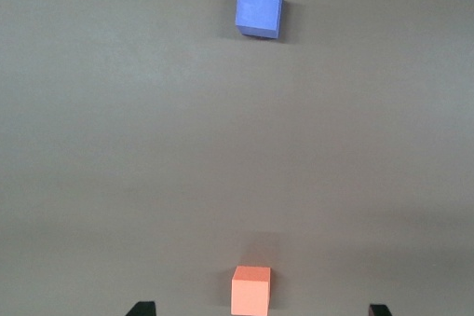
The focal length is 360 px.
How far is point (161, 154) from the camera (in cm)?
61.1
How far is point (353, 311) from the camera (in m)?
0.665
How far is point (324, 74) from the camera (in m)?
0.586
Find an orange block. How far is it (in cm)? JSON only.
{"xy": [250, 294], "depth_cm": 59.7}
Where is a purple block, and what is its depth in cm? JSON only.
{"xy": [260, 9], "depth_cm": 51.0}
